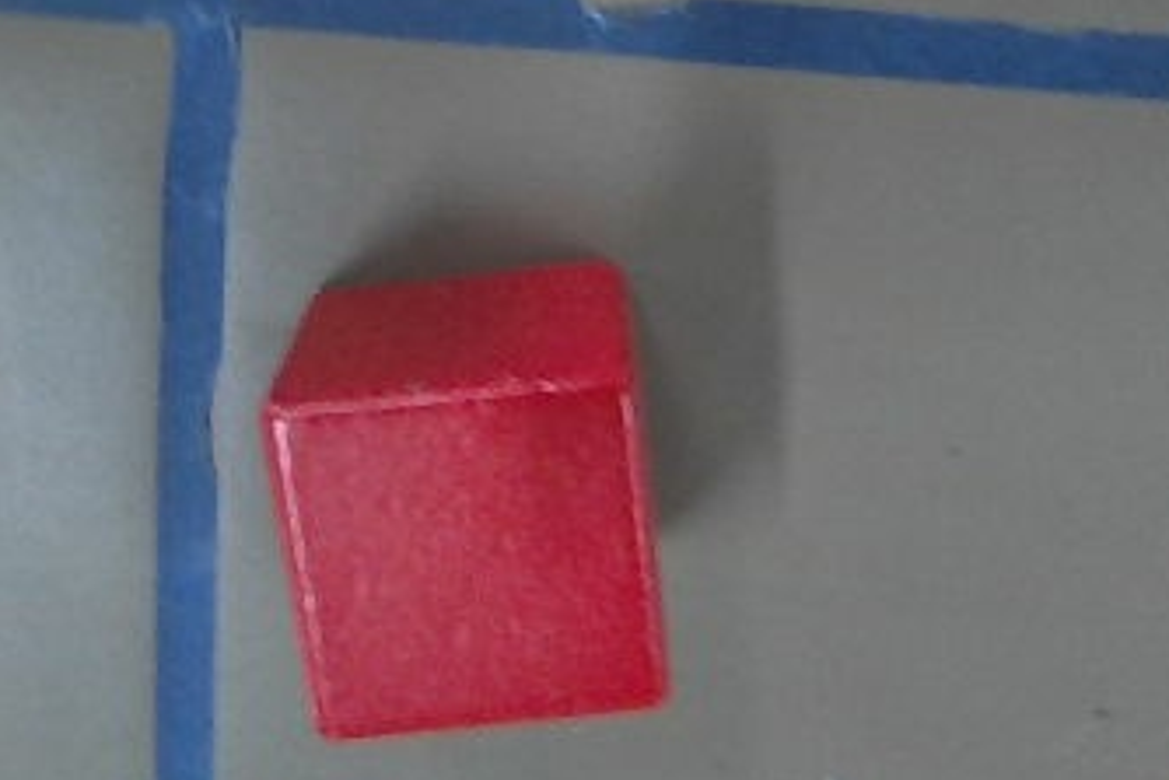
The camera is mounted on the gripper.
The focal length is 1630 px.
the red block grip opening: 5 cm
viewer distance to the red block: 21 cm
